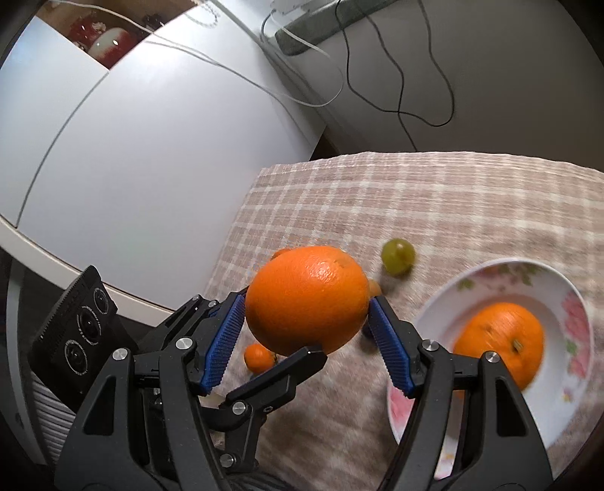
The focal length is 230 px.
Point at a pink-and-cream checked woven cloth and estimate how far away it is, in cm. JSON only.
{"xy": [464, 208], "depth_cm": 19.7}
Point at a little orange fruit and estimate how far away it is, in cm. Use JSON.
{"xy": [259, 360], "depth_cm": 23.3}
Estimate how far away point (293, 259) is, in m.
0.118
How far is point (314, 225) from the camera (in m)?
0.313
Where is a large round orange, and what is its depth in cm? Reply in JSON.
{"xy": [309, 295], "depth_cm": 10.4}
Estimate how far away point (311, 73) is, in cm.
47.7
